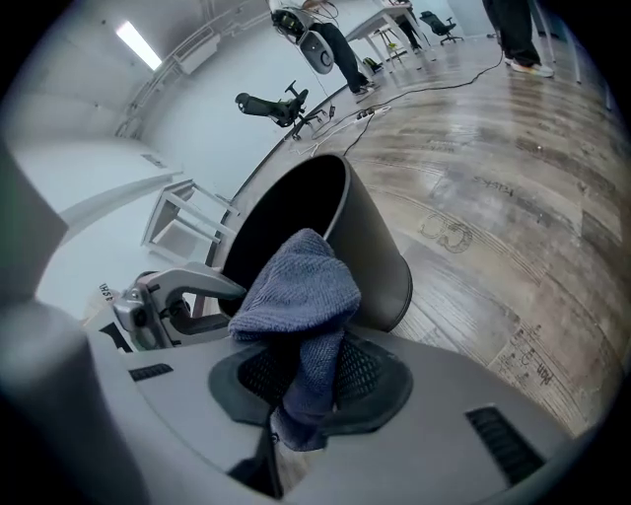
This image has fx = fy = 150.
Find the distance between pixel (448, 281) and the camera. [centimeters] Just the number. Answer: 20.8
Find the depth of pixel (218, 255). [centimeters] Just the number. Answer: 160.3
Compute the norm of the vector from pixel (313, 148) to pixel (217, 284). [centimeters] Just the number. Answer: 131.5
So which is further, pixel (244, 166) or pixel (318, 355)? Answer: pixel (244, 166)
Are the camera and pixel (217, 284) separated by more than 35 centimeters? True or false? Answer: False.
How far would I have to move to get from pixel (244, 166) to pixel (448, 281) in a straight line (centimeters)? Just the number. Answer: 384.4
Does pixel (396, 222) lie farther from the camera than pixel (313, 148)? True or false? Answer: False.
